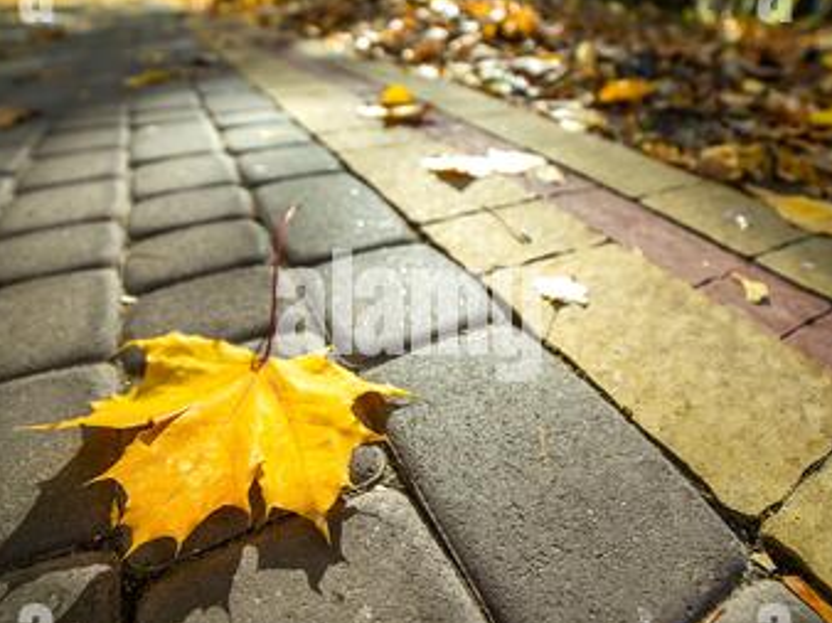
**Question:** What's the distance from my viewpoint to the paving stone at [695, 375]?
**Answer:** The paving stone at [695, 375] sits about 11.6 inches away.

